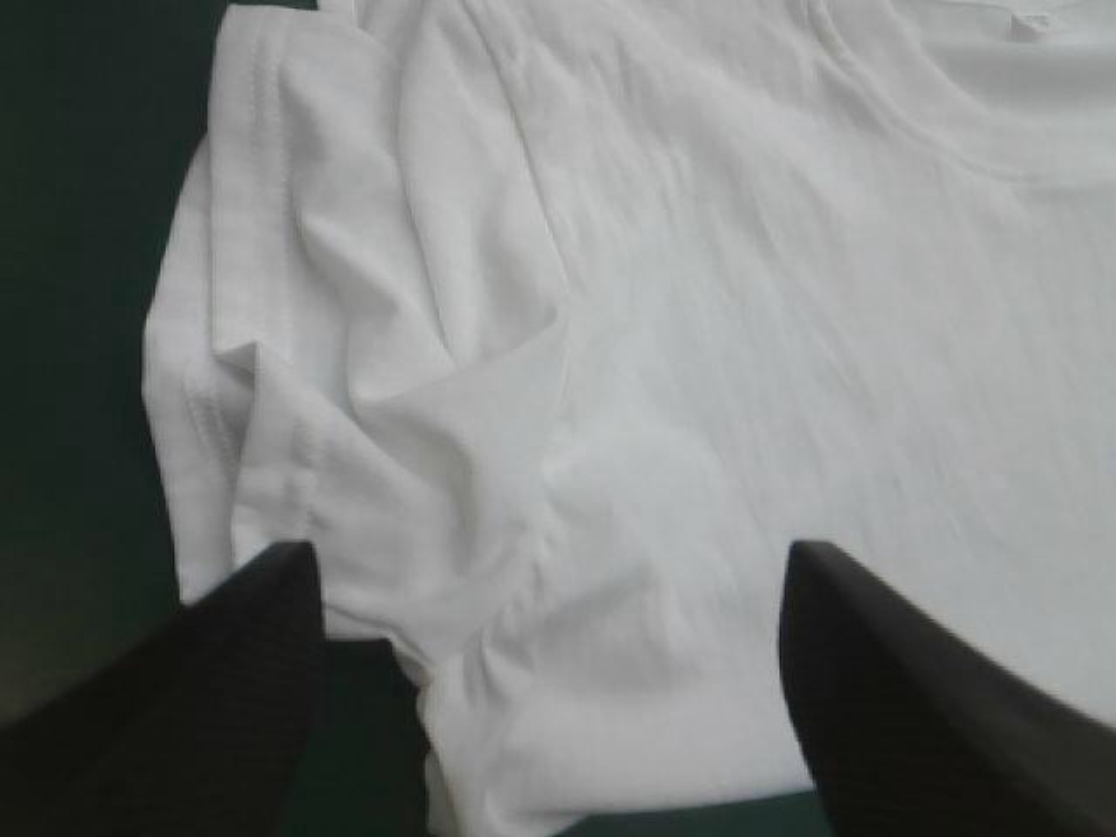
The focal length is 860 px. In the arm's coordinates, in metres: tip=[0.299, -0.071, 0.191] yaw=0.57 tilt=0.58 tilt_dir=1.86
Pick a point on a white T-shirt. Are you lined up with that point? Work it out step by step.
White T-shirt: pixel (750, 297)
Where the gripper would land: (490, 579)
Offset right in the picture ≈ 0.080 m
Offset up in the picture ≈ 0.078 m
Picture right, in the arm's axes = (cos(yaw), sin(yaw)) = (cos(0.57), sin(0.57)) = (0.842, 0.540)
Picture up, in the arm's axes = (-sin(yaw), cos(yaw)) = (-0.540, 0.842)
Move = offset right * picture right + offset up * picture up = 0.080 * (0.842, 0.540) + 0.078 * (-0.540, 0.842) = (0.025, 0.109) m
New position = tip + move = (0.299, -0.071) + (0.025, 0.109) = (0.324, 0.038) m
Length of the move = sqrt(0.025^2 + 0.109^2) = 0.112 m
Lined up (within 0.02 m)? 0.112 >= 0.02, so no
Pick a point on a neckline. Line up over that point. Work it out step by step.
Neckline: pixel (942, 105)
Where the gripper would land: (490, 579)
Offset right in the picture ≈ 0.148 m
Offset up in the picture ≈ 0.142 m
Picture right, in the arm's axes = (cos(yaw), sin(yaw)) = (cos(0.57), sin(0.57)) = (0.842, 0.540)
Picture up, in the arm's axes = (-sin(yaw), cos(yaw)) = (-0.540, 0.842)
Move = offset right * picture right + offset up * picture up = 0.148 * (0.842, 0.540) + 0.142 * (-0.540, 0.842) = (0.048, 0.199) m
New position = tip + move = (0.299, -0.071) + (0.048, 0.199) = (0.347, 0.128) m
Length of the move = sqrt(0.048^2 + 0.199^2) = 0.205 m
Lined up before moving (within 0.02 m)? 0.205 >= 0.02, so no
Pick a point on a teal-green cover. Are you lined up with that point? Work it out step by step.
Teal-green cover: pixel (88, 262)
Where the gripper would land: (490, 579)
Offset right in the picture ≈ -0.102 m
Offset up in the picture ≈ 0.084 m
Picture right, in the arm's axes = (cos(yaw), sin(yaw)) = (cos(0.57), sin(0.57)) = (0.842, 0.540)
Picture up, in the arm's axes = (-sin(yaw), cos(yaw)) = (-0.540, 0.842)
Move = offset right * picture right + offset up * picture up = -0.102 * (0.842, 0.540) + 0.084 * (-0.540, 0.842) = (-0.131, 0.016) m
New position = tip + move = (0.299, -0.071) + (-0.131, 0.016) = (0.168, -0.055) m
Length of the move = sqrt((-0.131)^2 + 0.016^2) = 0.132 m
Lined up (within 0.02 m)? 0.132 >= 0.02, so no
